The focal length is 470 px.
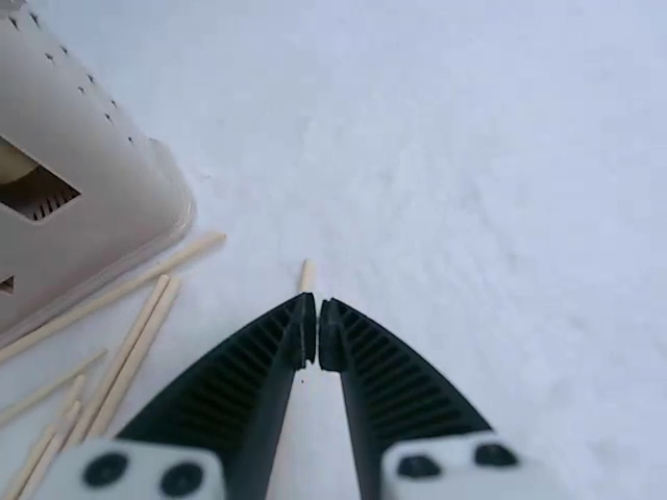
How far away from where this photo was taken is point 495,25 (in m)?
0.268

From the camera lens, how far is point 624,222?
0.207 meters

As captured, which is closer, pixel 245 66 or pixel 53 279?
pixel 53 279

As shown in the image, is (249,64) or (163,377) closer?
(163,377)

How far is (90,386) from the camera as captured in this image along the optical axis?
231 millimetres

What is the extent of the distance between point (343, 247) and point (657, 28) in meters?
0.200

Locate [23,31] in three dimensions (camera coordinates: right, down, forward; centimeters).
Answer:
(-9.7, -6.7, 15.0)

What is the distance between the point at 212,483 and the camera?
7.2 centimetres

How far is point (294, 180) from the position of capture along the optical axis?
25.5 centimetres

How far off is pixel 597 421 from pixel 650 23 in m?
0.206

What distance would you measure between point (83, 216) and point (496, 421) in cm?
19.2

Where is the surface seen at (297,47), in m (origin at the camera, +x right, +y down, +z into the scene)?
(-0.019, -0.121, 0.294)

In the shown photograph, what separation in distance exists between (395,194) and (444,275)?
0.161 feet

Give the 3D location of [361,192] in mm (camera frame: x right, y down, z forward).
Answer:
(17, -26, 243)

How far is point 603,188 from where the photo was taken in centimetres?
21.6

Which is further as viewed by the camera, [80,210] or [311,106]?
[311,106]

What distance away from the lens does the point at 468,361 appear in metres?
0.198

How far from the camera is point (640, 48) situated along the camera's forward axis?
242 mm

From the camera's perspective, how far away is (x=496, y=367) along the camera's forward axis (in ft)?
0.640

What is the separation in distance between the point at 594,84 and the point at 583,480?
7.24 inches

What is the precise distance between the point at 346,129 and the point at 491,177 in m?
0.082
